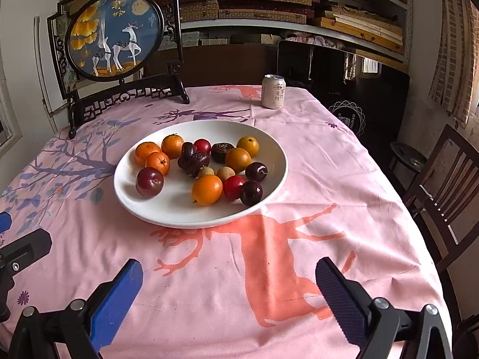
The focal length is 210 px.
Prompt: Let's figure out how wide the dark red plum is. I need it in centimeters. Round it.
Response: 4 centimeters

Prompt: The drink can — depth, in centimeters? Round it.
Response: 49 centimeters

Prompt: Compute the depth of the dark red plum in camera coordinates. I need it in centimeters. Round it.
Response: 26 centimeters

